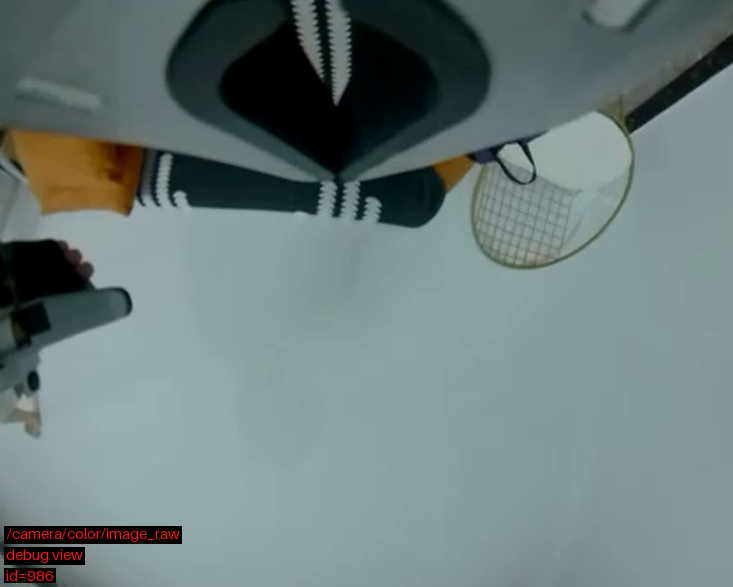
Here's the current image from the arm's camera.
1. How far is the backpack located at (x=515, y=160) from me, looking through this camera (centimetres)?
75.0 cm
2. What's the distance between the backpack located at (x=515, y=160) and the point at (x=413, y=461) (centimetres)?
101.0 cm
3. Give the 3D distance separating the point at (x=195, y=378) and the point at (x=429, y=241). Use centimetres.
85.8 cm
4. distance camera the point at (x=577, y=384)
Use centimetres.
79.3 cm
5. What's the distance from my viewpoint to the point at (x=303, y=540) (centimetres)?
67.4 cm
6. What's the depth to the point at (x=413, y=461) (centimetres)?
74.2 cm
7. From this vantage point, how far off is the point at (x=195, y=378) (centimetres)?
71.1 cm
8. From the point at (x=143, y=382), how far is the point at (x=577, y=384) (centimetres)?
150.8 cm
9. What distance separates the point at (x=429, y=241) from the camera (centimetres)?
83.1 cm
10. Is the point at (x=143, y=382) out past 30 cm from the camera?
yes
